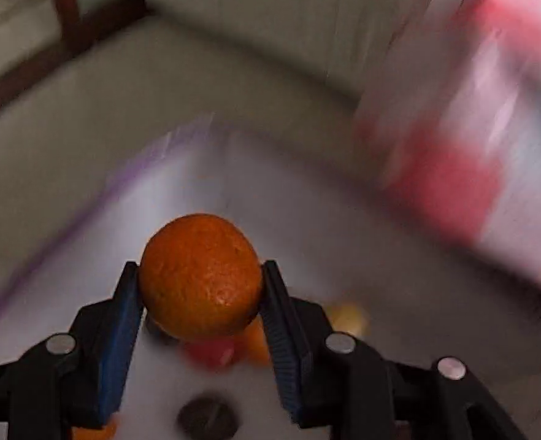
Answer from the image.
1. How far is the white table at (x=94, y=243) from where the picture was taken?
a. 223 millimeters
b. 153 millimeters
a
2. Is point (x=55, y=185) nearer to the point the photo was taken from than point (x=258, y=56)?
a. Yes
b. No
a
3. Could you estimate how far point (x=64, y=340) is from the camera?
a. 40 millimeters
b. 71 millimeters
b
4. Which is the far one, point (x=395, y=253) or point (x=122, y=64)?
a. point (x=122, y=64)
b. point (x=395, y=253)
a
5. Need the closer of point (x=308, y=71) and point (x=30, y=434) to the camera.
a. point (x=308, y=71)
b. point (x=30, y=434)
b
